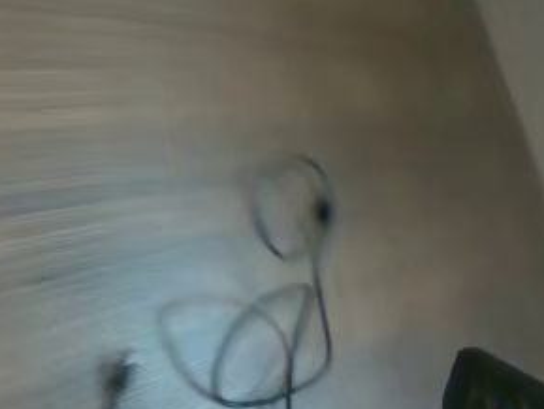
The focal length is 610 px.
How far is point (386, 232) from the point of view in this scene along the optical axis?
587mm

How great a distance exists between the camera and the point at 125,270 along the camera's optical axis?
0.38 meters

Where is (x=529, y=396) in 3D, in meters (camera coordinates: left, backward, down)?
(-0.032, -0.085, 0.024)

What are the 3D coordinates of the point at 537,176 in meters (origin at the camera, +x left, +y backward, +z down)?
(-0.331, -0.846, -0.039)

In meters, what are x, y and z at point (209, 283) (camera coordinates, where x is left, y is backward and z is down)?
(0.044, -0.427, 0.054)

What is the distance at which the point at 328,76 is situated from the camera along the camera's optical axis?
23.08 inches

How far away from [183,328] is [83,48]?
200mm

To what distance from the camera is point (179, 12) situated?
0.47 metres

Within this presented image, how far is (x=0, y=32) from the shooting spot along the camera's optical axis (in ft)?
1.17

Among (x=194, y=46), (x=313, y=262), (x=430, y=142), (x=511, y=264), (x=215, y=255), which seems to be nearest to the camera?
(x=215, y=255)

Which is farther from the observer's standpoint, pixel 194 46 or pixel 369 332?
pixel 369 332

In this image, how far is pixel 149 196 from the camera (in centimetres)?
40.8

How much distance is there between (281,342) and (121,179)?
16.9 centimetres

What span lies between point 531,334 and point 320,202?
0.33m

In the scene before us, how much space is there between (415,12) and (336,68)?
20.3 centimetres

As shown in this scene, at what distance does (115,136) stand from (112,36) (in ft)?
0.25

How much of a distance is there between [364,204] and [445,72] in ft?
0.86

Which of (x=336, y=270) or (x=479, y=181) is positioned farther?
(x=479, y=181)

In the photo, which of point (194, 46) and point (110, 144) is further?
point (194, 46)

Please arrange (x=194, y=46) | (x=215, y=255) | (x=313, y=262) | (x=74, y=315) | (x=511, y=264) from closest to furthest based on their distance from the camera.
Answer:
(x=74, y=315) → (x=215, y=255) → (x=194, y=46) → (x=313, y=262) → (x=511, y=264)

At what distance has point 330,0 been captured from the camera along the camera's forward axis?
0.62 metres

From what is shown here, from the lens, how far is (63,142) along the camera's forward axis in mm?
370

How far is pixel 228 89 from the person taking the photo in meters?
0.49
